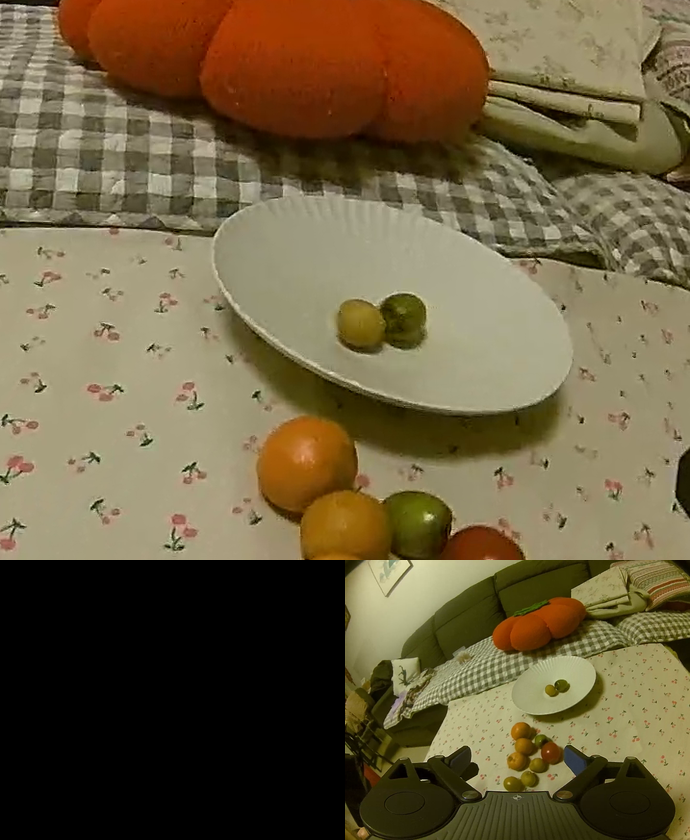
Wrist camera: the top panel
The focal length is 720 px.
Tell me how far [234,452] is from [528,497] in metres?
0.145

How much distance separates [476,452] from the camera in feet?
1.147

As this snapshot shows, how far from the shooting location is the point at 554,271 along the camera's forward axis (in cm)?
53.1

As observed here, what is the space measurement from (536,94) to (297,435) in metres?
0.554

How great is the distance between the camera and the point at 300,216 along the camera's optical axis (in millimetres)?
456

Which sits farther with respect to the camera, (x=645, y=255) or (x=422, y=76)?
(x=645, y=255)

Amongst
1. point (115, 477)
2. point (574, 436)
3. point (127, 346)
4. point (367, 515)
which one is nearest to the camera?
point (367, 515)

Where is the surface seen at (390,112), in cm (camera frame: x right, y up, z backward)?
(3.5, 12.2, -51.1)

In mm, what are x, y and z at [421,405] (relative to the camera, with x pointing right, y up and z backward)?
(34, -54, -310)

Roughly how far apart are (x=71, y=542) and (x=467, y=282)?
298 mm

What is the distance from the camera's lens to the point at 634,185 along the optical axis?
703mm

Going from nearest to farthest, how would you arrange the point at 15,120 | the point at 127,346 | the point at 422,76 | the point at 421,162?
the point at 127,346 < the point at 15,120 < the point at 422,76 < the point at 421,162

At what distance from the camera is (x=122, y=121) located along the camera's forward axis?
1.560 ft

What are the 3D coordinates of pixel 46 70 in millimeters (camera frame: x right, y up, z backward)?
(-228, 175, -521)

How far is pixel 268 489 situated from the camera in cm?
27.6

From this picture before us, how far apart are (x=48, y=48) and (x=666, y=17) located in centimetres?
70.0

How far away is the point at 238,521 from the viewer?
0.895ft

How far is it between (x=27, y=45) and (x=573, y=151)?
1.818ft

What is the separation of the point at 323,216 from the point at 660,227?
353 millimetres

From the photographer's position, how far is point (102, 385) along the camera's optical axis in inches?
12.87

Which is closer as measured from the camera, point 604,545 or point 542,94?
point 604,545

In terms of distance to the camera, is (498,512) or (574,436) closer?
(498,512)

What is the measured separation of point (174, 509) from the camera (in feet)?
0.896
